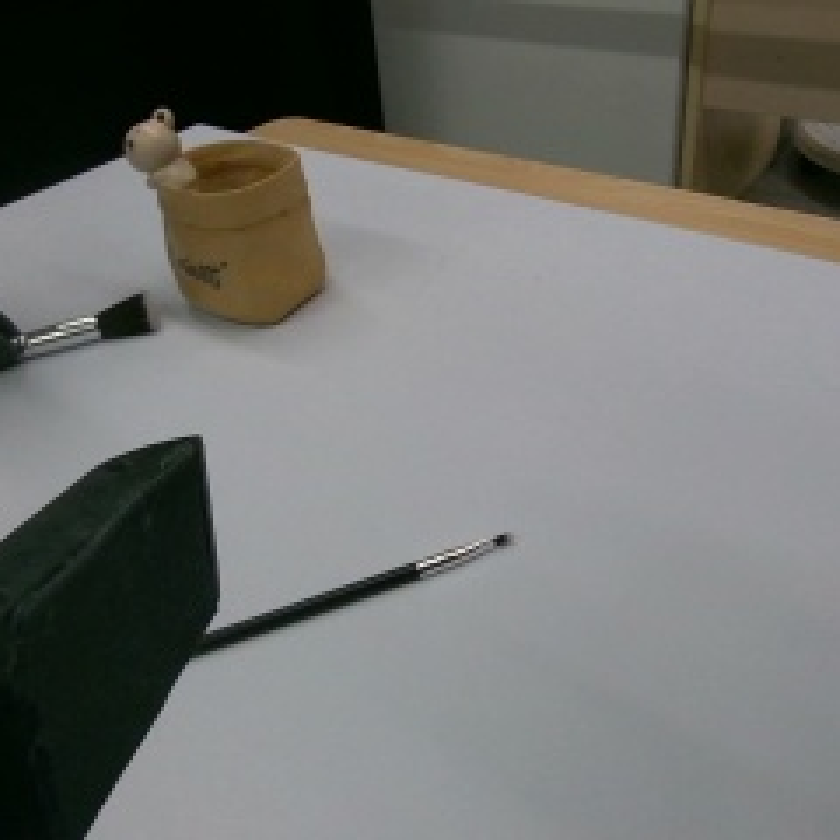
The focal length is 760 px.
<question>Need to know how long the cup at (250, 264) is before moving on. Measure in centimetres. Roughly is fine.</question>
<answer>Looks like 11 centimetres.</answer>
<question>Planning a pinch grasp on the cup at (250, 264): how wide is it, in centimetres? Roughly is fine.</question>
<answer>Probably around 7 centimetres.</answer>
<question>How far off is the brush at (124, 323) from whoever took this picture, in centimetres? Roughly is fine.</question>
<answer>I'd estimate 41 centimetres.</answer>
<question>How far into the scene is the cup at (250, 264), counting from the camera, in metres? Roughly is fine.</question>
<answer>0.38 metres from the camera.</answer>
